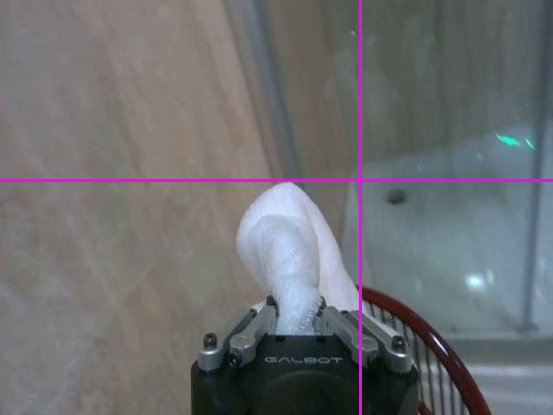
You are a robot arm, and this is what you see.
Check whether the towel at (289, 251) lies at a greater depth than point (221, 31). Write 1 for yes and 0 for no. 0
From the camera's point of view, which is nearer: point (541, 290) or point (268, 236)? Point (268, 236) is closer to the camera.
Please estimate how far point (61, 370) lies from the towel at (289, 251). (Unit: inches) roughly 5.9 in
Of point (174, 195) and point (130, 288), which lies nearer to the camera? That would be point (130, 288).
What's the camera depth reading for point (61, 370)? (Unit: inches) It's 6.7 in away.
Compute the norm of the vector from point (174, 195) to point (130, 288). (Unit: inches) Somewhere around 3.0 in.
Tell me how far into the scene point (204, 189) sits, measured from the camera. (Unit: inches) Its depth is about 12.1 in.
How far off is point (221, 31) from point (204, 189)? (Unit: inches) Roughly 6.5 in in a straight line.
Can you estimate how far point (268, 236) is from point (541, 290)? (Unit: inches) I'd say 20.8 in.
